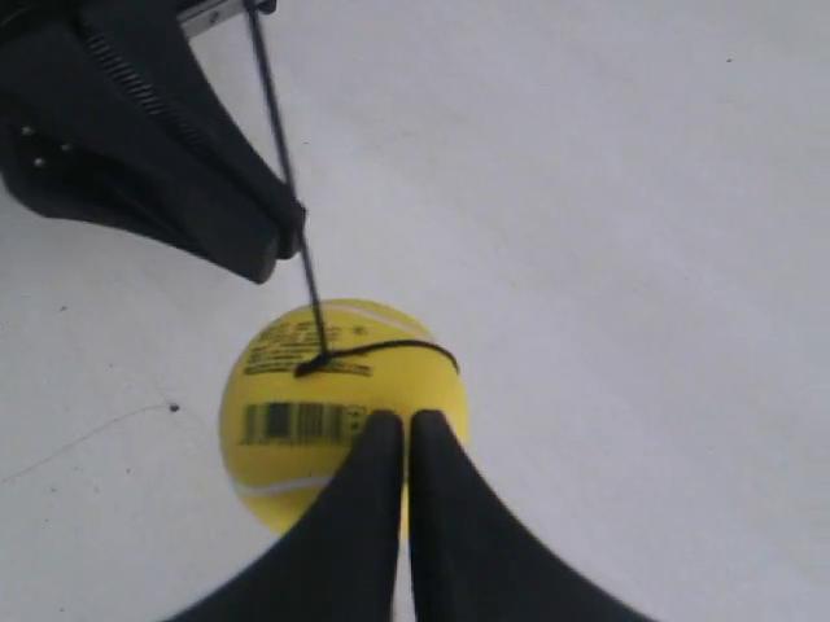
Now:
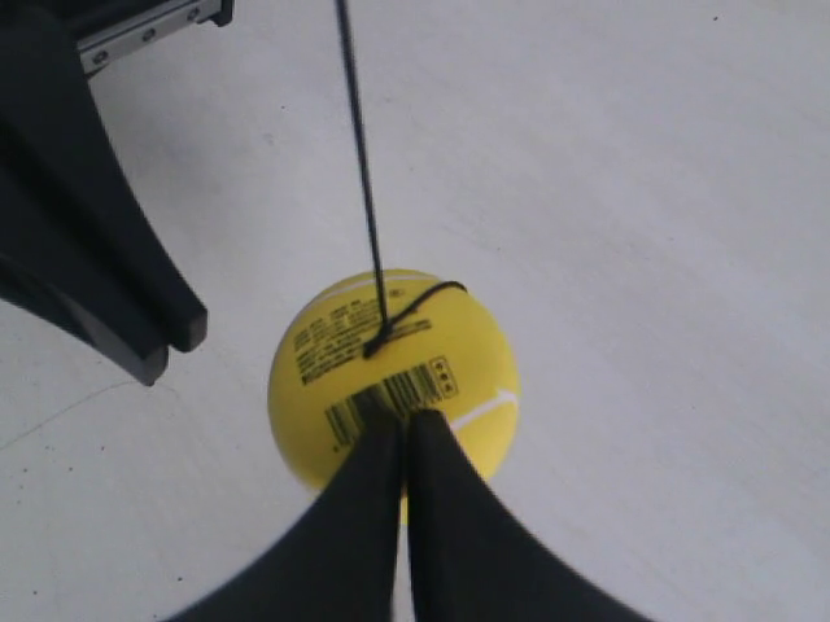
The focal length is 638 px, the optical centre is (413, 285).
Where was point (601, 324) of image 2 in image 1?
[610, 356]
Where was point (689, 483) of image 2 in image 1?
[696, 516]
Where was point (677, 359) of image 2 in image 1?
[685, 392]
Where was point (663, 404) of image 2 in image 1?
[671, 437]
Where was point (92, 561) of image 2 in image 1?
[116, 580]
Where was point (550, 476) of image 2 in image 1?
[559, 506]
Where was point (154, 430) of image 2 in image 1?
[177, 454]
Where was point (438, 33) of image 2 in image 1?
[455, 69]
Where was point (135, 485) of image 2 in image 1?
[158, 507]
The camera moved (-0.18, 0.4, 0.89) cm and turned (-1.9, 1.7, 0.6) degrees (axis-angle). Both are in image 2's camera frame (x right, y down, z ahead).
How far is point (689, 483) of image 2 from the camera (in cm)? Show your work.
Match in image 1: (696, 516)
Lens distortion: small
Without the rotation = (696, 516) rotated by (1.9, -1.7, -0.6) degrees = (673, 487)
Shift in x = 673 - 689 = -16 px
Pixels from centre = 673 - 413 = 260 px
Depth = (focal length · move right - pixels from centre · move ahead) / shift = (638 · (-0.18) - 260 · 0.89) / (-16) = (-114.84 - 231.4) / (-16) = -346.24 / (-16) = 21.6 cm
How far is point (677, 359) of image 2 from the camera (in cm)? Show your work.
Match in image 1: (685, 392)
Lens distortion: small
Without the rotation = (685, 392) rotated by (1.9, -1.7, -0.6) degrees = (663, 367)
Shift in x = 663 - 677 = -14 px
Pixels from centre = 663 - 413 = 250 px
Depth = (focal length · move right - pixels from centre · move ahead) / shift = (638 · (-0.18) - 250 · 0.89) / (-14) = (-114.84 - 222.5) / (-14) = -337.34 / (-14) = 24.1 cm
